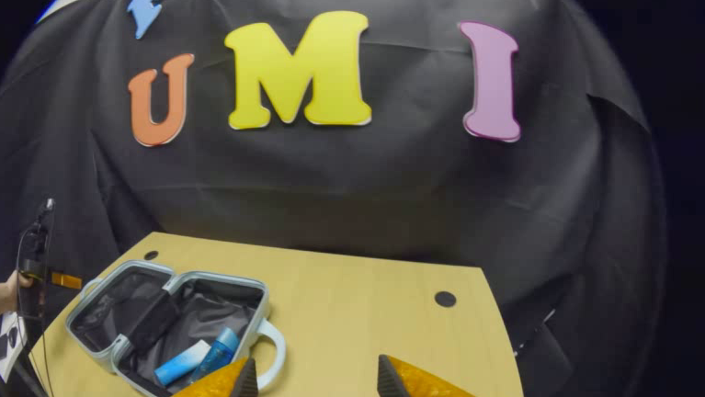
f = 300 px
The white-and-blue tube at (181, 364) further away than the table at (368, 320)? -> no
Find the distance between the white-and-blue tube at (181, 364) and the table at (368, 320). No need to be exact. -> 37 cm
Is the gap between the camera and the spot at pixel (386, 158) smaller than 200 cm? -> yes
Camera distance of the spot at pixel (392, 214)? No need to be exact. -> 79 cm
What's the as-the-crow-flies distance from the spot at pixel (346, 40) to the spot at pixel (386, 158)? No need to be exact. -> 35 cm
